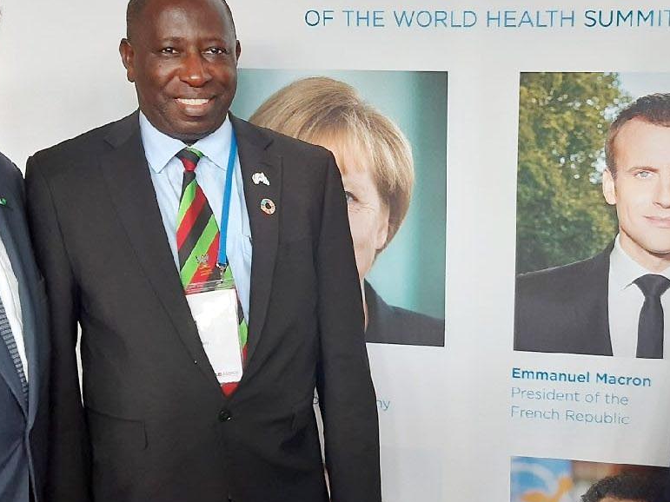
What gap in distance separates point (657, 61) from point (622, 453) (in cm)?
100

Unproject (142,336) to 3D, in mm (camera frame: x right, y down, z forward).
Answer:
(-392, 176, 2003)

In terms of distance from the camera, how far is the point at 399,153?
2524mm

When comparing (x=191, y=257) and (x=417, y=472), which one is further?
(x=417, y=472)

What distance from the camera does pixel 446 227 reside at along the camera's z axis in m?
2.51

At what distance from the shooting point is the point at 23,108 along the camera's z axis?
9.11 ft

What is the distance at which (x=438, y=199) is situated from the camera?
8.23 feet

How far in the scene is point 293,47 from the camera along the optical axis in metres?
2.56

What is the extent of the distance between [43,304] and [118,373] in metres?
0.25

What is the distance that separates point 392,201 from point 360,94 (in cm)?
29

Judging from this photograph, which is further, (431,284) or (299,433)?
(431,284)

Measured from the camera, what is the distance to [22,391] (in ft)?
5.70

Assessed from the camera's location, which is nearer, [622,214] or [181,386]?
[181,386]

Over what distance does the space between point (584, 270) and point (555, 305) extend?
12 centimetres

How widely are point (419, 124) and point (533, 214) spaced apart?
0.37m

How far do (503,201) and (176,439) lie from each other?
1.01 meters

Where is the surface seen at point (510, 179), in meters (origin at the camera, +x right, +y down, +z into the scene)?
(0.45, -0.18, 2.45)

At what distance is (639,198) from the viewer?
2357 millimetres

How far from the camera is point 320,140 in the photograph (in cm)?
258

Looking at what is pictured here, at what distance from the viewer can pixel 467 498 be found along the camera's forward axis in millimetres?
2562

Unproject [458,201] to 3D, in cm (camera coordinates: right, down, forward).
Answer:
(32, -13, 249)
